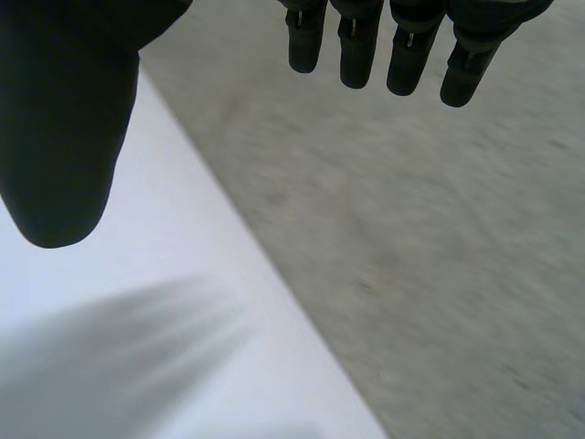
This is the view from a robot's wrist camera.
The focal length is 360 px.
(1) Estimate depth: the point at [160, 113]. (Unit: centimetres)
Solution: 62.1 cm
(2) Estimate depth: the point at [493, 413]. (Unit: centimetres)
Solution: 51.5 cm
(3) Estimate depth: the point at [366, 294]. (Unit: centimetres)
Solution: 57.0 cm
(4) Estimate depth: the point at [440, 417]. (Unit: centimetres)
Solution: 53.6 cm
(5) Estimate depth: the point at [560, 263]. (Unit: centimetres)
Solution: 49.3 cm
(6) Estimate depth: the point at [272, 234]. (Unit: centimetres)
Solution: 61.6 cm
